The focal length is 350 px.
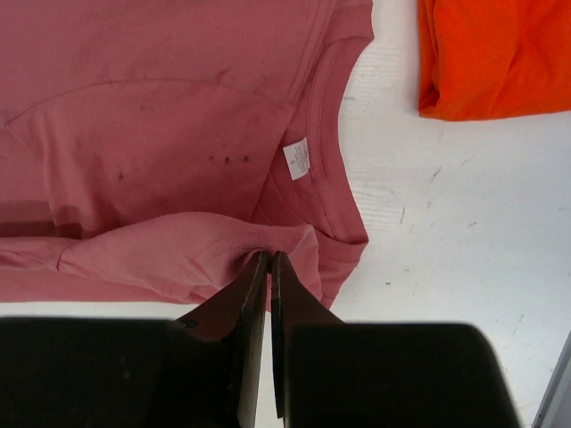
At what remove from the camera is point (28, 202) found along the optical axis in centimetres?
30.1

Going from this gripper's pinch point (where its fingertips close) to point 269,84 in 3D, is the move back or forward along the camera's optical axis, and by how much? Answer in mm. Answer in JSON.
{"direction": "forward", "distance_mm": 109}

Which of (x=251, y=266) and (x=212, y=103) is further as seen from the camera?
(x=212, y=103)

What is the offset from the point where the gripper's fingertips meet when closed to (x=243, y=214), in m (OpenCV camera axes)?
(-0.030, -0.021, 0.150)

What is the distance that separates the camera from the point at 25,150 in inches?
11.13

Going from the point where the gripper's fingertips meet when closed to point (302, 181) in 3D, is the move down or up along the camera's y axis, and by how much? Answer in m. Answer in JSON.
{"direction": "up", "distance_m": 0.048}

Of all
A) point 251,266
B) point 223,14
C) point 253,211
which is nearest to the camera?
point 251,266

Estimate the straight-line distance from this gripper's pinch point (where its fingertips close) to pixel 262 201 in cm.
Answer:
15.0

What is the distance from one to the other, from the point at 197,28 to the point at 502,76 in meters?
0.212

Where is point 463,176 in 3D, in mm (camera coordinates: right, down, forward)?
(149, -35, 290)

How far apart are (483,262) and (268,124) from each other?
23.1 centimetres

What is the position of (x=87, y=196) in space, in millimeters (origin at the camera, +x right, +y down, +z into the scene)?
(-165, -19, 289)

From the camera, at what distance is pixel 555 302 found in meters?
0.335

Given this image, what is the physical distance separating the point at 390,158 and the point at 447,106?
62mm

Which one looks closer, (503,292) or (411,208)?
(411,208)

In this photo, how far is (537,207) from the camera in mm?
300

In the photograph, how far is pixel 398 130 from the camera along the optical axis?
0.277m

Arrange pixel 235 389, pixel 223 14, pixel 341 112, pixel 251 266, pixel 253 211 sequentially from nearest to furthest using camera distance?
pixel 235 389 → pixel 251 266 → pixel 223 14 → pixel 341 112 → pixel 253 211

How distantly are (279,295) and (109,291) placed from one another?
0.949 ft

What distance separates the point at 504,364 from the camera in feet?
1.198

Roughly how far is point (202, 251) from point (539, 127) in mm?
276

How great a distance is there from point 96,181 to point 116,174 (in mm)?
18

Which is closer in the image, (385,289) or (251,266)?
(251,266)

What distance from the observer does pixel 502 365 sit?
366 mm

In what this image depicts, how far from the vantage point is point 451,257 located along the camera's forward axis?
318 millimetres

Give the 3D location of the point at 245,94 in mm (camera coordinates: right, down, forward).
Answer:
(-30, -94, 261)

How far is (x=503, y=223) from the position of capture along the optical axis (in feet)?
1.001
